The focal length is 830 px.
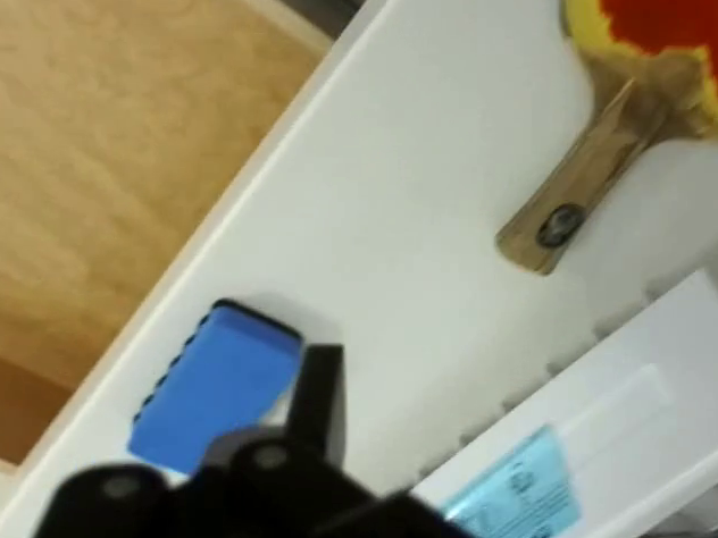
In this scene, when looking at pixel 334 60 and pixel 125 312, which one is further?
pixel 125 312

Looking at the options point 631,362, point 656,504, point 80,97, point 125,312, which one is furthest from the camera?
point 125,312

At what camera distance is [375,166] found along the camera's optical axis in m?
0.394

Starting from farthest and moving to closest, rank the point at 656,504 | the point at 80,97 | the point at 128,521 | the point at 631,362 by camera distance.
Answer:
the point at 80,97, the point at 631,362, the point at 656,504, the point at 128,521

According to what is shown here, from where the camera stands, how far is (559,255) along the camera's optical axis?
0.407 meters

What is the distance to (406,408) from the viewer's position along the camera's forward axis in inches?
19.19

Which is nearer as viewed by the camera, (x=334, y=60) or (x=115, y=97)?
(x=334, y=60)

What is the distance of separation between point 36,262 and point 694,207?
44.6 cm

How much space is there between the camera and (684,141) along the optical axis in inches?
15.15

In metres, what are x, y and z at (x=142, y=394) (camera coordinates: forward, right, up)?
(0.456, -0.116, -0.068)

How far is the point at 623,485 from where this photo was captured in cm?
37.1

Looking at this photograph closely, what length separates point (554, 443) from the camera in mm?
418

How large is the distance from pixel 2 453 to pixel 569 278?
411mm

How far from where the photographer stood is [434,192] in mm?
404

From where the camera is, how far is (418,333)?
455 millimetres

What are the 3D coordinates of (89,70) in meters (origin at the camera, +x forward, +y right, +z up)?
(0.536, -0.168, 0.124)

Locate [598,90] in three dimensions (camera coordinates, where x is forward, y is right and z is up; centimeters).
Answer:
(36.7, 10.7, 8.0)

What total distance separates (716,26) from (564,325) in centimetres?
17.6

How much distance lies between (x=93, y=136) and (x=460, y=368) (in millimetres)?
287

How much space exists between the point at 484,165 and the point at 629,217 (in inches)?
3.20

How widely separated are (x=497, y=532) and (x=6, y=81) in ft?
1.315

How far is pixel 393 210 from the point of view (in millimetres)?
409

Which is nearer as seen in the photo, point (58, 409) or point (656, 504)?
point (656, 504)
